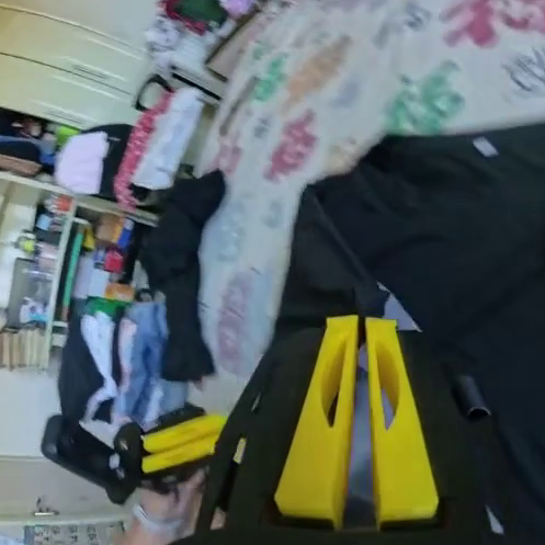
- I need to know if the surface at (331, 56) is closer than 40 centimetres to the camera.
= no
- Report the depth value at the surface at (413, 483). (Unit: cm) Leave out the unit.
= 5.0
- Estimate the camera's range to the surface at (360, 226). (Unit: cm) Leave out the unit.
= 27.8
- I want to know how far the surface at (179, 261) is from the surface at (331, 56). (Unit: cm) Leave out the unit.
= 46.8
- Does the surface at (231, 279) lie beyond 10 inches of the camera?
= yes
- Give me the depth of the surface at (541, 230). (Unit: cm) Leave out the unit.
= 15.8
